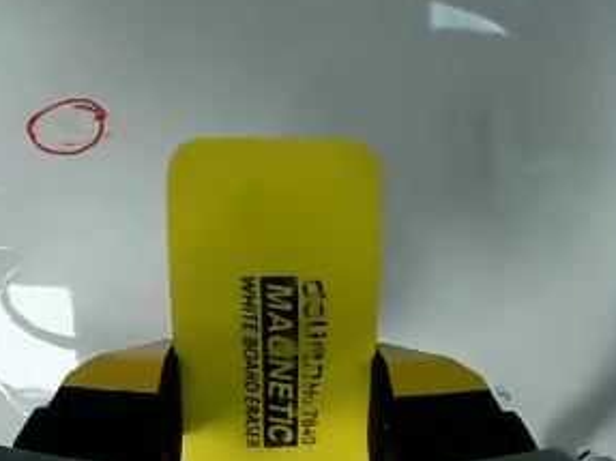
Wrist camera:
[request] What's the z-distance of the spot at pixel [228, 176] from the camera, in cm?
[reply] The depth is 9.1 cm.
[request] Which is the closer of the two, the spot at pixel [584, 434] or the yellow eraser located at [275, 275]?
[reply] Going with the yellow eraser located at [275, 275].
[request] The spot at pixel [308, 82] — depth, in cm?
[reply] Around 20.7 cm.
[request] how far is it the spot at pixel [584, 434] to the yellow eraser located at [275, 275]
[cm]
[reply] About 29.2 cm, straight-line.
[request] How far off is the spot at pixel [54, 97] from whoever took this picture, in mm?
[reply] Approximately 187 mm.
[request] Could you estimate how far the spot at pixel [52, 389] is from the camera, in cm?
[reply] I'd estimate 19.4 cm.
